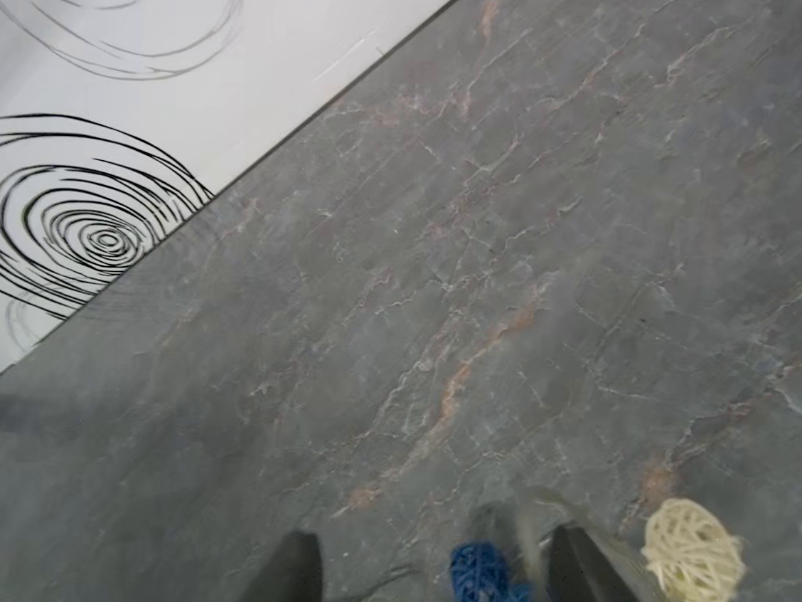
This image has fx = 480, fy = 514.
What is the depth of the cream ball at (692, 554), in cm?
18.5
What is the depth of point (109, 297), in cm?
55.4
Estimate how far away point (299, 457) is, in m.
0.322
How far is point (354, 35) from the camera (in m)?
0.445
